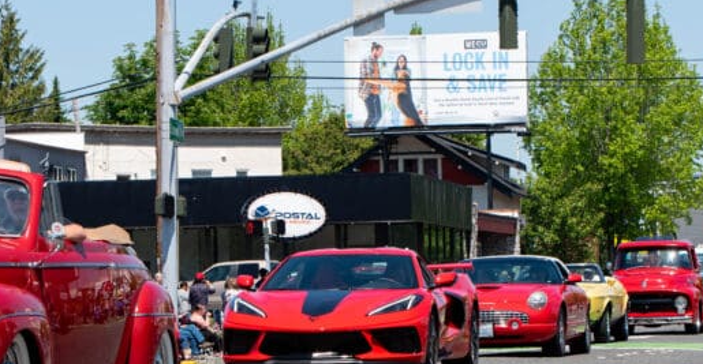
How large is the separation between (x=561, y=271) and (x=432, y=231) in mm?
33351

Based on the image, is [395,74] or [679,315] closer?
[679,315]

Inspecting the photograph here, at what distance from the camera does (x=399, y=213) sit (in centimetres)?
5465

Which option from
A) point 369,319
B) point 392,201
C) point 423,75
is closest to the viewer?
point 369,319

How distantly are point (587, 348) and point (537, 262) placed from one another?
1453mm

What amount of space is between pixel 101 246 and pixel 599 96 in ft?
225

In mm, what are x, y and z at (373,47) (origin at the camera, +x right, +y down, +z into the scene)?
(898, -5600, 77404)

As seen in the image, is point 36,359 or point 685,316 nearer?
point 36,359

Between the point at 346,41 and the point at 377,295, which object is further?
the point at 346,41

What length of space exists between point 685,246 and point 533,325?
14.4 meters

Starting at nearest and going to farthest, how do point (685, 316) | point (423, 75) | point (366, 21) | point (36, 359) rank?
point (36, 359) → point (366, 21) → point (685, 316) → point (423, 75)

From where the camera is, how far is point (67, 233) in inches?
493

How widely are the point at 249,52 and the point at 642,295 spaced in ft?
36.8

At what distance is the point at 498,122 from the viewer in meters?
75.3

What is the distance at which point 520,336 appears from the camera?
81.3 ft

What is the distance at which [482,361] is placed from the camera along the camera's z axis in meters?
24.2

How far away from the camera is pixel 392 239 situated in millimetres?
57300

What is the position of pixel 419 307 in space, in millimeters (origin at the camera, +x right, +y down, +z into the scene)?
(717, 1320, 19542)

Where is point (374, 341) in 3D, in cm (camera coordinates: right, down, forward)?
(24, 165, 1916)

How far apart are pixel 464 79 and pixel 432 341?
57024mm

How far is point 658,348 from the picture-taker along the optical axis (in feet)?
93.7

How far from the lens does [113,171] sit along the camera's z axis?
72.6 meters

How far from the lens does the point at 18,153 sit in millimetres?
64322
